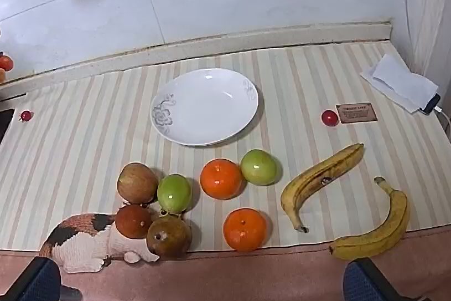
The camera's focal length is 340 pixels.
Out of the green apple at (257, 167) and the white plate at (202, 107), which is the smaller object in actual size?
Answer: The green apple
In image coordinates, is the brighter banana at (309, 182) located right or left of the white plate at (202, 107)?
Answer: Right
Going from the white plate at (202, 107) to the green apple at (257, 167), what are the camera-frame left/right, up/down and forward/back distances? Use inches.
Answer: 3.3 inches right, 4.6 inches down, 6.1 inches back
To head to the white plate at (202, 107), should the brighter banana move down or up in the image?
Answer: Up
